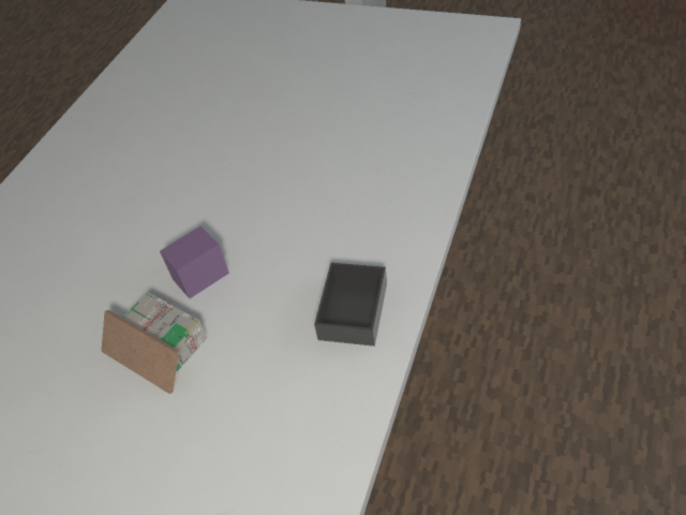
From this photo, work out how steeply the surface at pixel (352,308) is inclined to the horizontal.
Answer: 0°.
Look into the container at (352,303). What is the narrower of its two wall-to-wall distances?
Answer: 8cm.
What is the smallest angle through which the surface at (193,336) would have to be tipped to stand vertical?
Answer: 1°.
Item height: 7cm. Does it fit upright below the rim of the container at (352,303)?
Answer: No.
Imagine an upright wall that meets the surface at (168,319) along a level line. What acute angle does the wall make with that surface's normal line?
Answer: 0°.
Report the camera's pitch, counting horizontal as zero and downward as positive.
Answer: 49°.
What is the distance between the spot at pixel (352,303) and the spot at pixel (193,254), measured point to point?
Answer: 26cm.
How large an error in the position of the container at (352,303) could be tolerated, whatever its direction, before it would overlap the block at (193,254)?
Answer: 18cm.
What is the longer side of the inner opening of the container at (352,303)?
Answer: 11cm.
